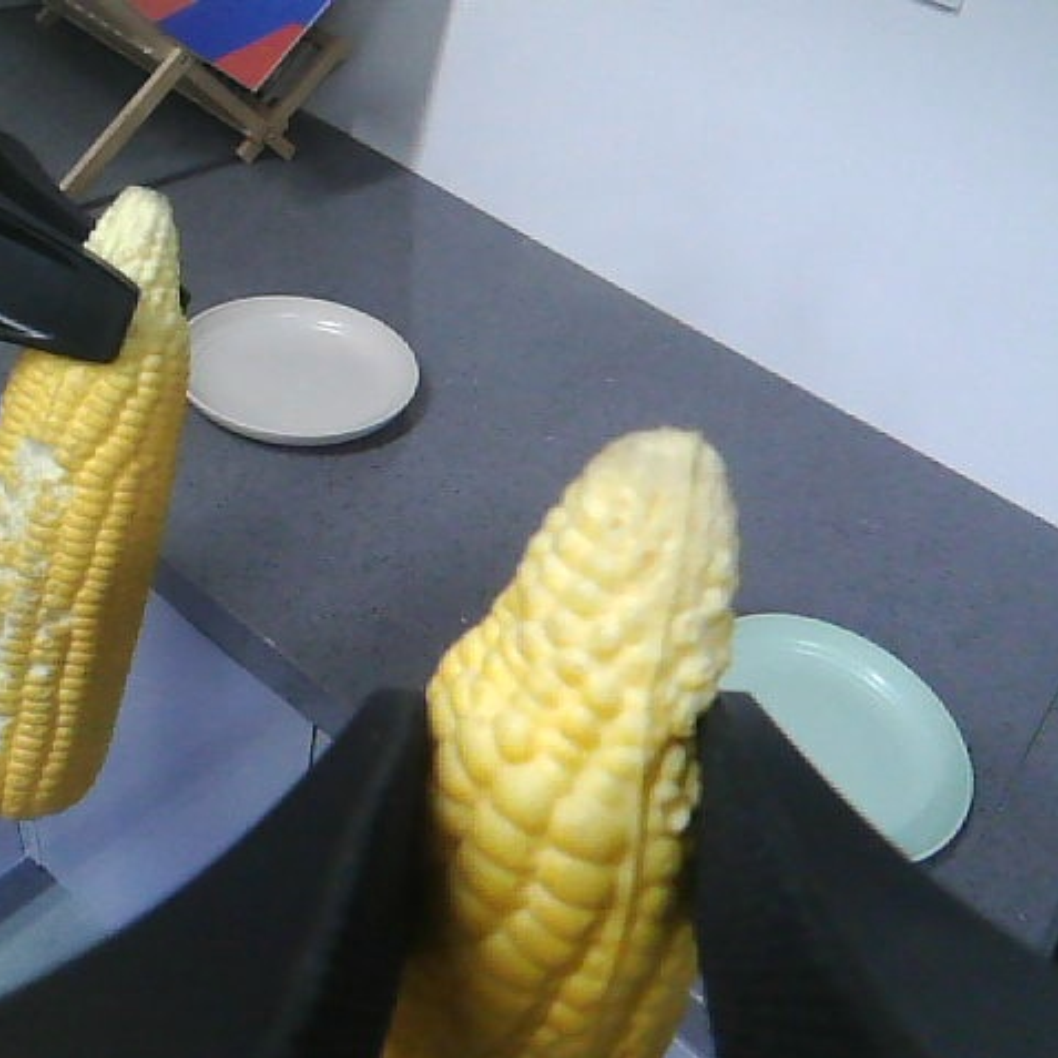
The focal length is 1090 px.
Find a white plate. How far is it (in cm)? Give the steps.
Pixel: (868, 721)
Edges: (750, 617), (966, 815)
Apparent size = sqrt((966 - 750)^2 + (815 - 617)^2) = 293 px
True size ≈ 18.6 cm
Distance from the camera = focal length * true size / apparent size = 1090 * 18.6 / 293 = 69.2 cm
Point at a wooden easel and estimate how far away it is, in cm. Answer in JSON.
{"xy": [258, 116], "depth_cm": 110.9}
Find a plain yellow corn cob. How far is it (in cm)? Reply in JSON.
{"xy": [49, 577], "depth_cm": 29.2}
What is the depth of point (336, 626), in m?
0.73
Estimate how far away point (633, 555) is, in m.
0.11
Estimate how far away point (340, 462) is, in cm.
84.8
